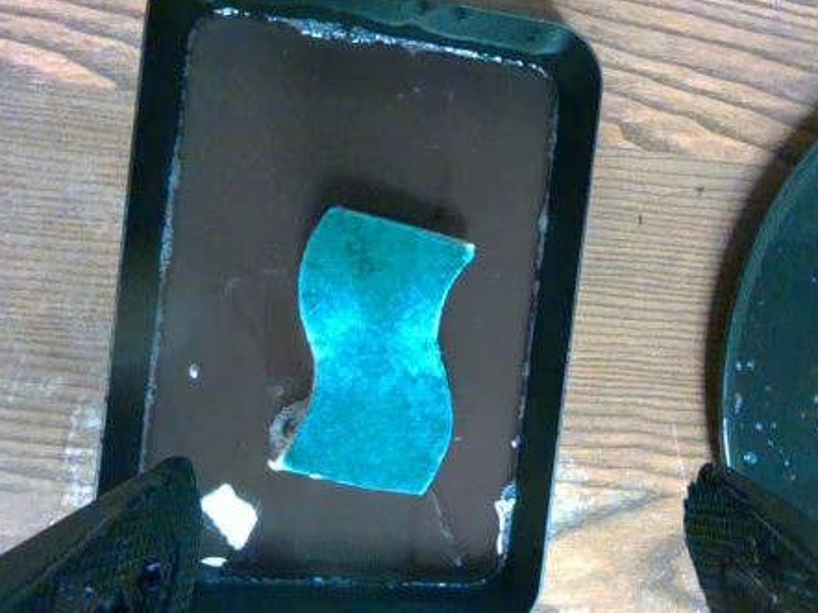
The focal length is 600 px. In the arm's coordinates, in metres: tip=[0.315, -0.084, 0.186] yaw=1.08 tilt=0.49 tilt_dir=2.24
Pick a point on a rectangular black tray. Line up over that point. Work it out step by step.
Rectangular black tray: pixel (454, 49)
Where the gripper would land: (361, 355)
Error right in the picture ≈ 0.044 m
Error up in the picture ≈ 0.143 m
Picture right, in the arm's axes = (cos(yaw), sin(yaw)) = (cos(1.08), sin(1.08)) = (0.471, 0.882)
Picture up, in the arm's axes = (-sin(yaw), cos(yaw)) = (-0.882, 0.471)
Move = error right × picture right + error up × picture up = 0.044 × (0.471, 0.882) + 0.143 × (-0.882, 0.471) = (-0.105, 0.106) m
Goal = tip + move = (0.315, -0.084) + (-0.105, 0.106) = (0.210, 0.022) m
Distance to move = √((-0.105)² + 0.106²) = 0.149 m
Already lined up (within 0.02 m)? 0.149 ≥ 0.02, so no
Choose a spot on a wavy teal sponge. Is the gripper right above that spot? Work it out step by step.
Wavy teal sponge: pixel (380, 267)
Where the gripper would land: (361, 355)
Error right in the picture ≈ 0.007 m
Error up in the picture ≈ 0.038 m
Picture right, in the arm's axes = (cos(yaw), sin(yaw)) = (cos(1.08), sin(1.08)) = (0.471, 0.882)
Picture up, in the arm's axes = (-sin(yaw), cos(yaw)) = (-0.882, 0.471)
Move = error right × picture right + error up × picture up = 0.007 × (0.471, 0.882) + 0.038 × (-0.882, 0.471) = (-0.030, 0.024) m
Goal = tip + move = (0.315, -0.084) + (-0.030, 0.024) = (0.285, -0.060) m
Distance to move = √((-0.030)² + 0.024²) = 0.038 m
Lined up (within 0.02 m)? 0.038 ≥ 0.02, so no
